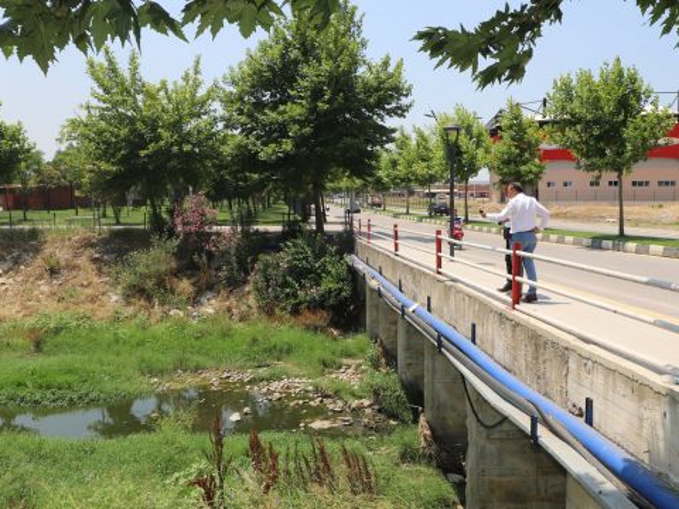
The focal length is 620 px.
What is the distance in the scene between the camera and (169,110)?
2376 cm

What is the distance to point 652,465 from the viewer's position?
393cm

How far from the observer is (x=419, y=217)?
171 ft

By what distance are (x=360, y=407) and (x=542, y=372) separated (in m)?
8.74

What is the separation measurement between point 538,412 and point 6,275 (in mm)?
24794

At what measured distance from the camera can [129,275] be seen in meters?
23.3

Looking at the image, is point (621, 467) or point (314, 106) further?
point (314, 106)

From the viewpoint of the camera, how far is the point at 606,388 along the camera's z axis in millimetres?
4505

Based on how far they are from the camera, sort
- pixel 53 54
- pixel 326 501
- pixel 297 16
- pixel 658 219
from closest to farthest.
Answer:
1. pixel 53 54
2. pixel 297 16
3. pixel 326 501
4. pixel 658 219

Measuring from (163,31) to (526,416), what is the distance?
176 inches

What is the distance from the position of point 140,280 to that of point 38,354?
4759mm

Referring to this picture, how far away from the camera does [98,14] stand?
255 cm

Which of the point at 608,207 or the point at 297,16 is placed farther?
the point at 608,207

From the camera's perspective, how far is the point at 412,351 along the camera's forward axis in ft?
42.8

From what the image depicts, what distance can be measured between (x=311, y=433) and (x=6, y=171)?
2097 cm

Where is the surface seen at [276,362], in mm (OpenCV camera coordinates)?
(-1780, 3080, 17899)

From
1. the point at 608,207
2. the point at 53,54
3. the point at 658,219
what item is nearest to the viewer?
the point at 53,54

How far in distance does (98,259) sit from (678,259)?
2091 centimetres

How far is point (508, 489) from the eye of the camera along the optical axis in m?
6.89

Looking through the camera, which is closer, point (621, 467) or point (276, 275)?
point (621, 467)

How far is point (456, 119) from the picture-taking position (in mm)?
43226

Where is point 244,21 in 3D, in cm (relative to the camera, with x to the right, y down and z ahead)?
(-45, -109, 296)

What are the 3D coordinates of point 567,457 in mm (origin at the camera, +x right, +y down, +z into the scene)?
(1714, 1523, 4604)
